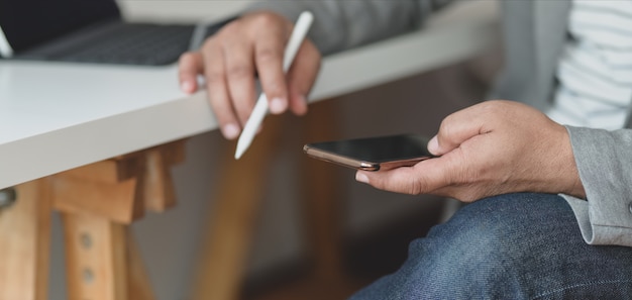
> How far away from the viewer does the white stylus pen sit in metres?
1.19 metres
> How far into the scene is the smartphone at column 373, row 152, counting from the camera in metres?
1.07 metres
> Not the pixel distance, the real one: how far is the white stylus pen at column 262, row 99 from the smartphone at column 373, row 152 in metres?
0.16 metres
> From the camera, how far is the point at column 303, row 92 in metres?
1.24 metres
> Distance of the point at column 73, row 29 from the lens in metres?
1.41 metres
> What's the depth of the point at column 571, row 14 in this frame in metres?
1.30 metres
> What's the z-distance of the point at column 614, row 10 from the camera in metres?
1.25 metres
